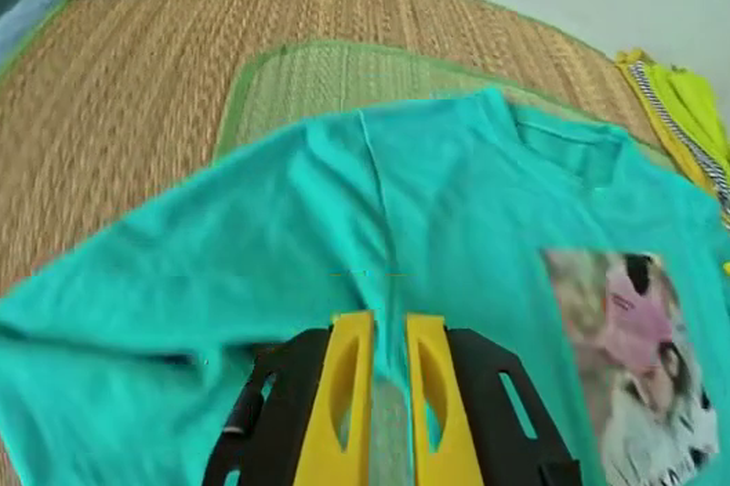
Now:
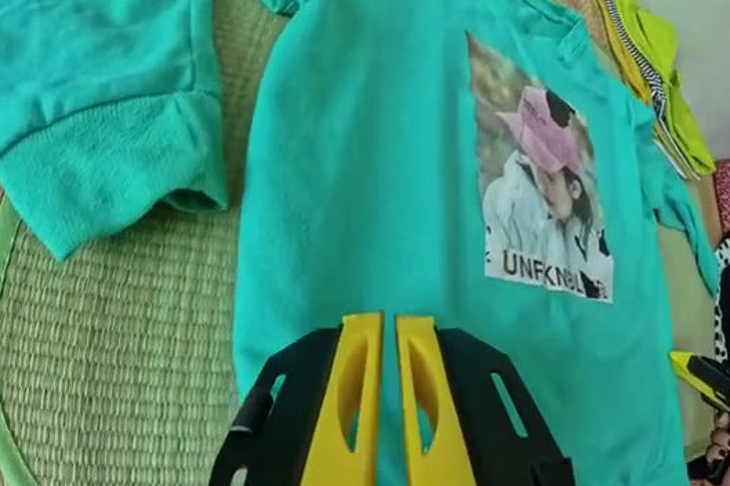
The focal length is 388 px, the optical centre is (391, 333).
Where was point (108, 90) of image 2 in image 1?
out of view
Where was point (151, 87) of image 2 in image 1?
out of view
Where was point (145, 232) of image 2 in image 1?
out of view
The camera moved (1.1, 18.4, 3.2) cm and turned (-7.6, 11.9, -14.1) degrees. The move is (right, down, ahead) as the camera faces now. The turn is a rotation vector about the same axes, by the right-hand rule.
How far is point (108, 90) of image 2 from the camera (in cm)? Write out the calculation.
In image 1: out of view, so can't triangulate
Estimated depth ≈ 12.5 cm
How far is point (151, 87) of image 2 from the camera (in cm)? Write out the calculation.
In image 1: out of view, so can't triangulate
Estimated depth ≈ 13.5 cm
